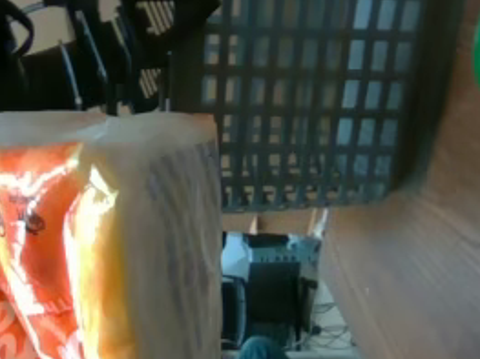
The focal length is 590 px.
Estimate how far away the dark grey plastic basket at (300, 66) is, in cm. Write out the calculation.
Actual span ~ 23.5 cm
Edge pixels: (172, 74), (417, 74)
Span in pixels = 417 - 172 = 245 px
Distance = focal length * actual span / span in pixels = 590 * 23.5 / 245 = 56.6 cm
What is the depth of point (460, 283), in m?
0.536
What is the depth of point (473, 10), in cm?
52.7
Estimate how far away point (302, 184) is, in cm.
60.0
